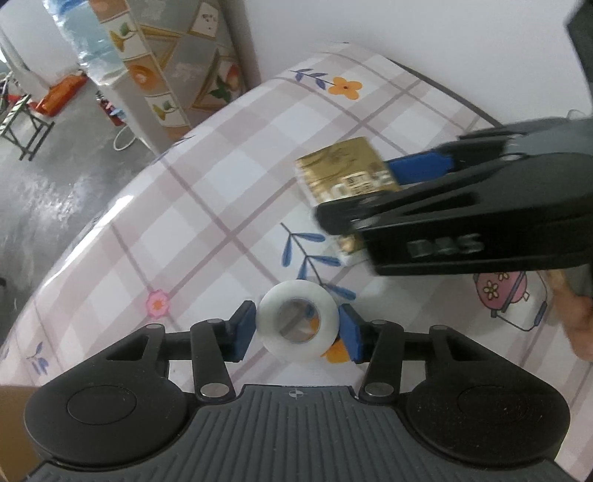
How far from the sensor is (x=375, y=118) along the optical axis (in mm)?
218

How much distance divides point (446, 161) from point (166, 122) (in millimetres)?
553

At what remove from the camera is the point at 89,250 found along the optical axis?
0.20m

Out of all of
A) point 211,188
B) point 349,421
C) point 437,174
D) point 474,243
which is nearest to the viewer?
point 349,421

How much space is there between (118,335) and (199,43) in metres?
0.43

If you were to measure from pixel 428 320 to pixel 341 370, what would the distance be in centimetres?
6.2

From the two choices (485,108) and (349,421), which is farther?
(485,108)

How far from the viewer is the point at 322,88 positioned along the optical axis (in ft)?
0.77

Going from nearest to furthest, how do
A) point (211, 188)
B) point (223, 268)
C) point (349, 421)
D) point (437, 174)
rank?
1. point (349, 421)
2. point (437, 174)
3. point (223, 268)
4. point (211, 188)

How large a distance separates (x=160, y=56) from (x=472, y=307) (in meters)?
0.50

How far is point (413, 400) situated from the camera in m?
0.06

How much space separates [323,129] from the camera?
8.48 inches

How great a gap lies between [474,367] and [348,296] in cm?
10.8

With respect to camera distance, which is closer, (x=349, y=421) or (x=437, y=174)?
(x=349, y=421)

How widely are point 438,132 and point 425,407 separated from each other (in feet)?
0.75

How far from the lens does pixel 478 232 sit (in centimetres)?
7.0

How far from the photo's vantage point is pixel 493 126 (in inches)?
8.22

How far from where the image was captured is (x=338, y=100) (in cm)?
22.7

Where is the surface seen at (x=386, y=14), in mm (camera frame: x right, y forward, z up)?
(98, 215, 255)

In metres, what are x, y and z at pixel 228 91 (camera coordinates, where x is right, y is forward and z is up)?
(-0.133, 0.463, 0.295)

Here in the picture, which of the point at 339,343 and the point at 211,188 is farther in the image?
the point at 211,188

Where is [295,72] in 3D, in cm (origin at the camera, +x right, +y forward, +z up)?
(-0.2, 24.7, 17.7)

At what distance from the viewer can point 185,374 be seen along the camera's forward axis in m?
0.16
